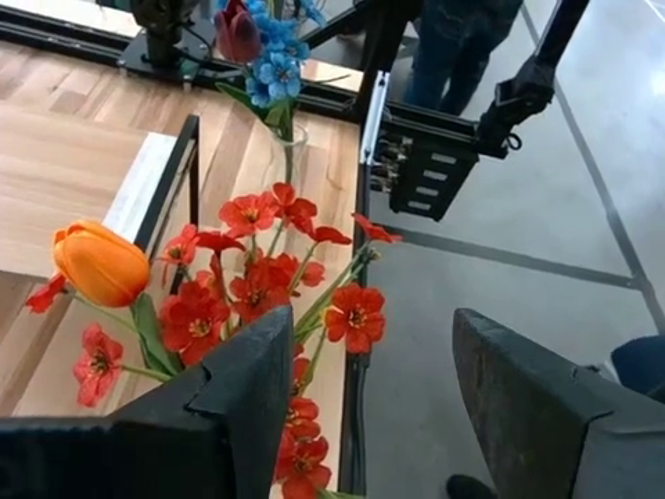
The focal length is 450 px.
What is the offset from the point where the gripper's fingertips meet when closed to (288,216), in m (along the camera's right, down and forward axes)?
(-0.037, -0.039, 0.157)

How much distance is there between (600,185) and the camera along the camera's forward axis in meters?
2.331

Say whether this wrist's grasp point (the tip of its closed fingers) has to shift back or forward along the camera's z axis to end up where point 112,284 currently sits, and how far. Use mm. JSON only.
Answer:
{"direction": "forward", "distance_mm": 93}

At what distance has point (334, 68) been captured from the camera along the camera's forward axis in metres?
0.891

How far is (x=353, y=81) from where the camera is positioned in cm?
86.9

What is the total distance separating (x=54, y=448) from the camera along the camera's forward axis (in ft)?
0.113

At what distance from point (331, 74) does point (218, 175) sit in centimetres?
35.4

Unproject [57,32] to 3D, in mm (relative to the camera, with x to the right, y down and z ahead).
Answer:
(-475, -376, 778)

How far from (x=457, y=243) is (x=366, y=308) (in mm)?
1695

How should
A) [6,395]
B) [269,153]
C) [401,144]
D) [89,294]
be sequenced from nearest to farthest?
[89,294], [6,395], [269,153], [401,144]

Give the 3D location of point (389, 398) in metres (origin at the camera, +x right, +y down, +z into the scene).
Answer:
(0.180, 0.462, 1.386)

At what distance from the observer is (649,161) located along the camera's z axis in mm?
2591

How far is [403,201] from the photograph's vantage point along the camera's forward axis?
92.6 cm

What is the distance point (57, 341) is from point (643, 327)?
2.044 metres

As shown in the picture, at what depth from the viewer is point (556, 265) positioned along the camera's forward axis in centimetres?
189.3

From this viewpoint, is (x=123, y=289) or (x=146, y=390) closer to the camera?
(x=123, y=289)

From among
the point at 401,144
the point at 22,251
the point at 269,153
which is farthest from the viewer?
the point at 401,144

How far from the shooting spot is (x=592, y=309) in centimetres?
178.3

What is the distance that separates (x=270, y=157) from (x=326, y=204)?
0.125 metres

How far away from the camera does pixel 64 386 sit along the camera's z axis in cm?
44.1

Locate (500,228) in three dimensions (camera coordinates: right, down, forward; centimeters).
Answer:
(74.0, -9.5, 195.7)

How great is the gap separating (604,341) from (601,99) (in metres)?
1.992

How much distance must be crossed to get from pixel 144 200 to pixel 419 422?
3.897 ft

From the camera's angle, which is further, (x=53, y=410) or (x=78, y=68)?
(x=78, y=68)

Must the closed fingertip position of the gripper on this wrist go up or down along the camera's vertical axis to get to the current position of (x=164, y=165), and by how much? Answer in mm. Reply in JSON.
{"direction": "up", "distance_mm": 104}

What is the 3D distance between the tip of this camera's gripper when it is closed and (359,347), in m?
0.112

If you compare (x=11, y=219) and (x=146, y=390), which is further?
(x=146, y=390)
